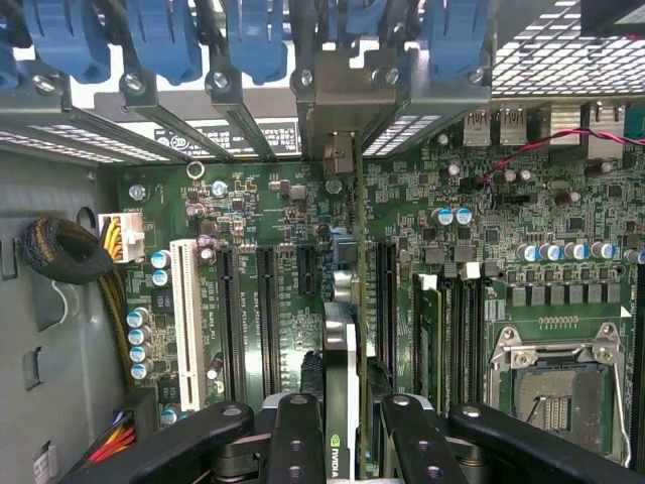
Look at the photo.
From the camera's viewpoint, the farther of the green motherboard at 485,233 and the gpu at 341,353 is the green motherboard.
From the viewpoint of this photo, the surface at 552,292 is 21.0 cm away.
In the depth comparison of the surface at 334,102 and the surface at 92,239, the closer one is the surface at 334,102.
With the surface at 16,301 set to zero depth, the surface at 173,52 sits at -6.1 cm.
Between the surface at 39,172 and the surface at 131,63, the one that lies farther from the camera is the surface at 39,172.
